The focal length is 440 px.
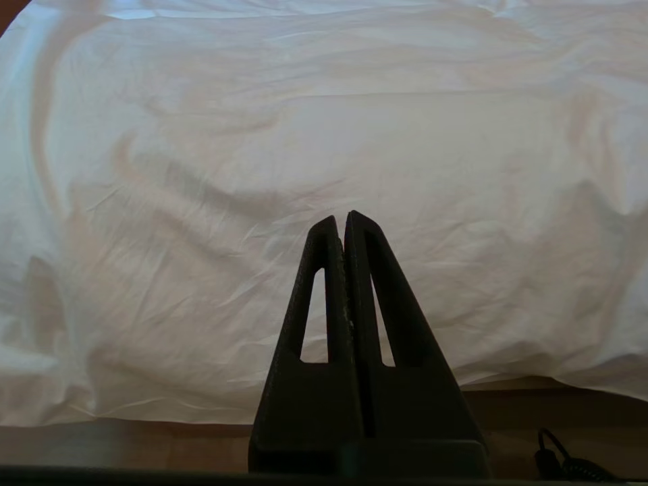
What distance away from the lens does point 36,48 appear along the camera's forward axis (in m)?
0.47

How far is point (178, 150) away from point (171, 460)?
61.7cm

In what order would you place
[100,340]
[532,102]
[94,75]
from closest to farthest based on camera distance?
1. [100,340]
2. [532,102]
3. [94,75]

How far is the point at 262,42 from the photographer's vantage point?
0.52 meters

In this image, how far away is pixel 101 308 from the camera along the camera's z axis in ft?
1.13

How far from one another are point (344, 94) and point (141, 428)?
70.3 centimetres

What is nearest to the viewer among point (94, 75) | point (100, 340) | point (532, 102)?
point (100, 340)

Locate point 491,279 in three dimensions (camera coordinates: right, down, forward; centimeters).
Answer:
(12.8, 2.8, 34.5)

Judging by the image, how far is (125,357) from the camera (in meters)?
0.35

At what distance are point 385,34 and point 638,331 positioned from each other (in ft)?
1.28

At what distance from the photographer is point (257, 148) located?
37.0cm

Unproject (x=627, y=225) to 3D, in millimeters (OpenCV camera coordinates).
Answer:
(228, -13, 343)

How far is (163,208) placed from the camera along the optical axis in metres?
0.35

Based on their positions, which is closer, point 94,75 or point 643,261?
point 643,261

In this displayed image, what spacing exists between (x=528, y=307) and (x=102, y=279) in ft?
1.11

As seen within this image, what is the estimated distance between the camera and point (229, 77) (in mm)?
443

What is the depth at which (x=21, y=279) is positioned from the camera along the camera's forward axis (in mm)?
350

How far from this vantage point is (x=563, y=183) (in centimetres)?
34.4

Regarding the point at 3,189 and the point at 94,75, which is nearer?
the point at 3,189

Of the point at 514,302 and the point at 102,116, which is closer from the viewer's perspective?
the point at 514,302

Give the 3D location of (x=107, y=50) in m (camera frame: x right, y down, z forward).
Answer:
(-0.244, -0.216, 0.488)

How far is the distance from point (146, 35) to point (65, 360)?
1.290 feet

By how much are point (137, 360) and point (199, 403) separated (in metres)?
0.08
